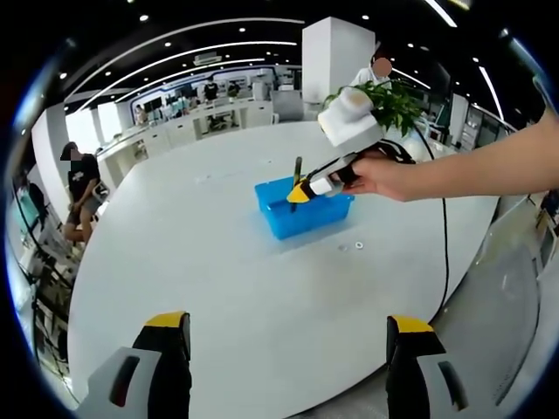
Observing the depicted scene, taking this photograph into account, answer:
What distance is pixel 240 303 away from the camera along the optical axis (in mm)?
244

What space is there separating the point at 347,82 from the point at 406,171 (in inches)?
121.85

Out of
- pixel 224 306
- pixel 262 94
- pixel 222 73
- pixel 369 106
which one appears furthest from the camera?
pixel 222 73

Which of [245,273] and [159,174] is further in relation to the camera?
[159,174]

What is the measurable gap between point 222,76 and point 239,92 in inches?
32.11

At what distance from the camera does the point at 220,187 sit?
0.474 meters

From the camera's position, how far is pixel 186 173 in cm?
56.3

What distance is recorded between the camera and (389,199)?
1.401 ft

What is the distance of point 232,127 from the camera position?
11.456 ft

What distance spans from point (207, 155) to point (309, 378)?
777mm

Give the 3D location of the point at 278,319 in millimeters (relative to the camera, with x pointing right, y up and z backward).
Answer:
(-15, -128, -226)

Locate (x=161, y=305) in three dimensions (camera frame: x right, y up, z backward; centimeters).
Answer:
(-21.1, -13.3, -22.8)

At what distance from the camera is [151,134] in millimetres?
1610

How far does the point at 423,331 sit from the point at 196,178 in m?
0.624

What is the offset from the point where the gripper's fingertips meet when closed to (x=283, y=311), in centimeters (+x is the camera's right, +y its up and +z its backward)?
(-1.2, -6.1, -12.1)

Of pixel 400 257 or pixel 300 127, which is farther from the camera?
pixel 300 127

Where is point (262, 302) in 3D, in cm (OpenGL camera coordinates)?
(-3.9, -11.1, -24.6)

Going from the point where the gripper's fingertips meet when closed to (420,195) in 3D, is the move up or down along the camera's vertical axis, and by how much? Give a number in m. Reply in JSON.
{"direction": "up", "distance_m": 0.097}

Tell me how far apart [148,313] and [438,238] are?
1.969 feet

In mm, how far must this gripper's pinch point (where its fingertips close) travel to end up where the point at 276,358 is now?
131

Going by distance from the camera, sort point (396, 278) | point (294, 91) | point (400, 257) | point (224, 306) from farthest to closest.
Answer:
point (294, 91), point (400, 257), point (396, 278), point (224, 306)

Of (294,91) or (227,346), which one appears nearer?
(227,346)

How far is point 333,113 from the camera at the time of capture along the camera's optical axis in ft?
0.650

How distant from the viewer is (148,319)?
8.12 inches

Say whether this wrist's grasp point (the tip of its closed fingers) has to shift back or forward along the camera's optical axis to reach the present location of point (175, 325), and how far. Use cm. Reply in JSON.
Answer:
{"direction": "back", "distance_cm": 4.0}

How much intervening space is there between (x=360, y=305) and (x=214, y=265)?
0.243 meters

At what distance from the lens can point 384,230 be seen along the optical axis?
34.6 centimetres
